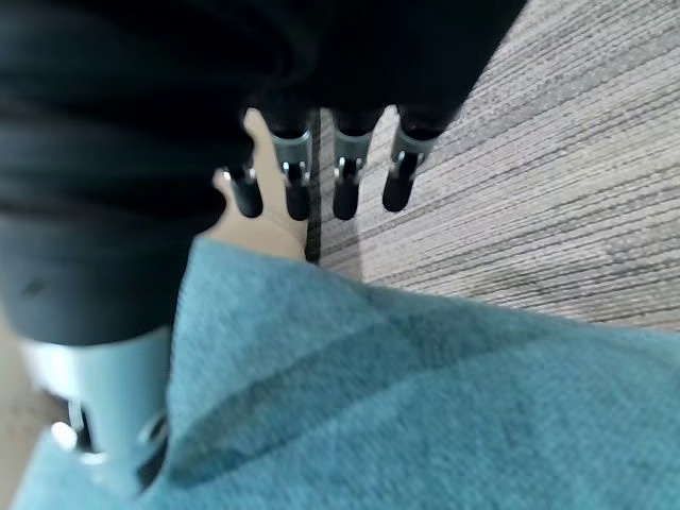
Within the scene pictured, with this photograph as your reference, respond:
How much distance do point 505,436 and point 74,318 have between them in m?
0.101

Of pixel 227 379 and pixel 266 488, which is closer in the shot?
pixel 266 488

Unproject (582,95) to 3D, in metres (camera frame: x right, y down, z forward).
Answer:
(0.363, -0.247, 0.470)

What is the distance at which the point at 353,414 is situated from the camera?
9.6 centimetres

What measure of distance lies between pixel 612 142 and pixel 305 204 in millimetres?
487

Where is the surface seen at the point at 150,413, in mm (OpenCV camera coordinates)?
(-38, 31, 74)

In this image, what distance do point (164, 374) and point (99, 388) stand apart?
12 millimetres

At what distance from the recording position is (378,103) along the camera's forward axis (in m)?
0.076

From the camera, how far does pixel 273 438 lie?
0.095m

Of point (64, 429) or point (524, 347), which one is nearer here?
point (64, 429)

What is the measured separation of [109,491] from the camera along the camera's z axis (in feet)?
0.282

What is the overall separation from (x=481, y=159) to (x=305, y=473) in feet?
1.931

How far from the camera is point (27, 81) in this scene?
0.040 m

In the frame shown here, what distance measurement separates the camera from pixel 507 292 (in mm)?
501

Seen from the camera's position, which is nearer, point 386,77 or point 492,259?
point 386,77

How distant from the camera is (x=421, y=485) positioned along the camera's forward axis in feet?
0.272

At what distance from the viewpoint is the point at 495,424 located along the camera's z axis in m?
0.090
